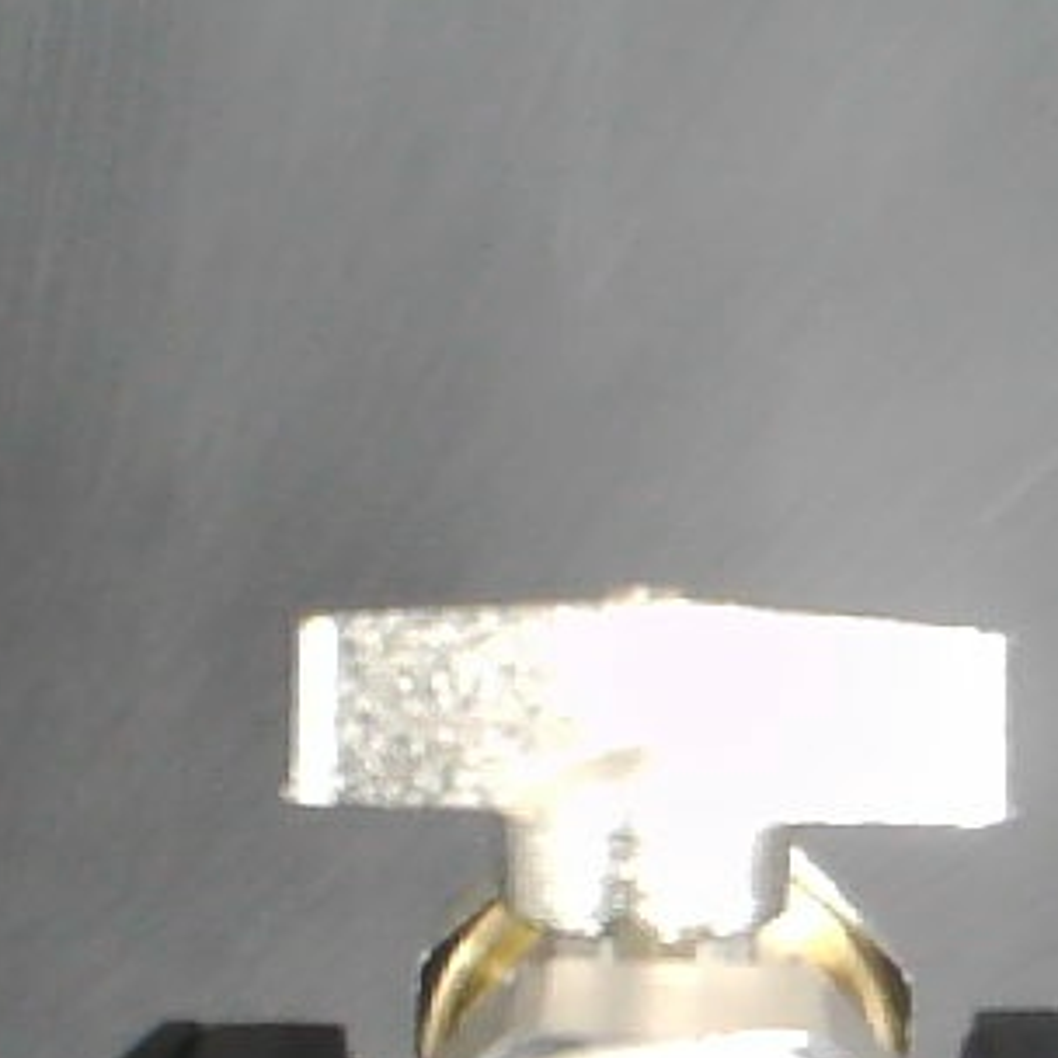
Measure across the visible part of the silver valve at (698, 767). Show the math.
True size ≈ 4.8 cm
Endpoints: (292, 746), (1008, 784)
Size in the image = √((1008 - 292)² + (784 - 746)²) = 717 px
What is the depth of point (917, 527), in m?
0.262
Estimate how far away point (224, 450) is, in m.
0.253
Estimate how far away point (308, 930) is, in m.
0.243
